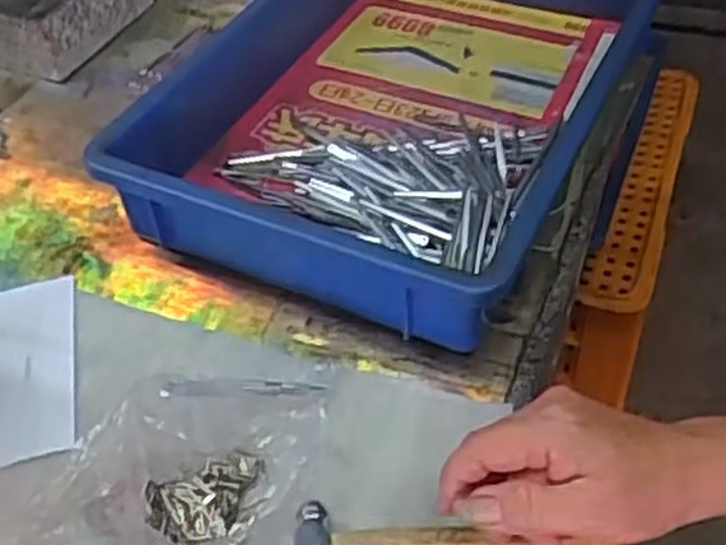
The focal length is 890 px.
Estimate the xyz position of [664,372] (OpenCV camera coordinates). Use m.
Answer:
(0.363, 0.120, 1.102)

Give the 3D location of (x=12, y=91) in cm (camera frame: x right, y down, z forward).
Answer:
(-30.5, -15.8, 76.1)

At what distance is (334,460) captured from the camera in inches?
19.16

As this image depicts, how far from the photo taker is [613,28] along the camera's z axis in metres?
0.718

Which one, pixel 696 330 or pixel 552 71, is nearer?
pixel 552 71

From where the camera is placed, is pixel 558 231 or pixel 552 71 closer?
pixel 558 231

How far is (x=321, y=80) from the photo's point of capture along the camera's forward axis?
2.343 feet

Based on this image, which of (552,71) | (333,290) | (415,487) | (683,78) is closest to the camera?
(415,487)

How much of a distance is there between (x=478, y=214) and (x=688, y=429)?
205 mm

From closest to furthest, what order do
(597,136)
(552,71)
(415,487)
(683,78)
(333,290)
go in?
(415,487) → (333,290) → (597,136) → (552,71) → (683,78)

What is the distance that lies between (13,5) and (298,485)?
49.9 cm

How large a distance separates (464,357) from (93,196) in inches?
11.50

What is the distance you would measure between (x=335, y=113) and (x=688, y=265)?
27.33 inches

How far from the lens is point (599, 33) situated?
0.713 meters

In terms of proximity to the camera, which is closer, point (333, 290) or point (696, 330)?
point (333, 290)

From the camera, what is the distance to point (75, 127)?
705mm

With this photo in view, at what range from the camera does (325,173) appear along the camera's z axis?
0.621 metres

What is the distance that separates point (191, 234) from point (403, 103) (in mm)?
215

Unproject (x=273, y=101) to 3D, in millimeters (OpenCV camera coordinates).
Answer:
(-71, -135, 696)

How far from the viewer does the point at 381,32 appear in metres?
0.750

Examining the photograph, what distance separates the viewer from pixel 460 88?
2.283ft

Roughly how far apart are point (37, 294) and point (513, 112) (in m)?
0.367

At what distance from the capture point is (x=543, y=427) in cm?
38.2
